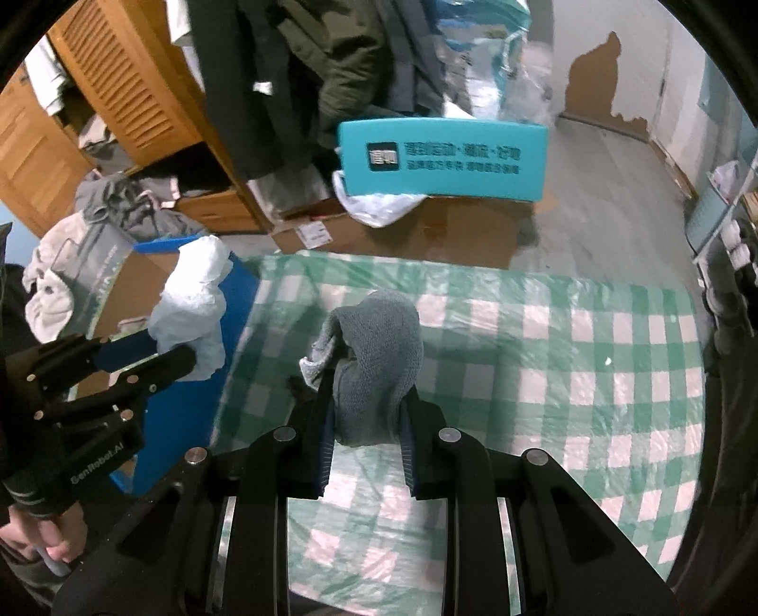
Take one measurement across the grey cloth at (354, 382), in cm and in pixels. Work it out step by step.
Actual size ≈ 6.1 cm
Endpoints: (336, 438), (384, 290)
Size in the image = sqrt((384 - 336)^2 + (438 - 290)^2) = 156 px
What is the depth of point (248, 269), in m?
0.360
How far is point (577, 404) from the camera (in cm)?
23.5
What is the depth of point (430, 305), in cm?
31.6
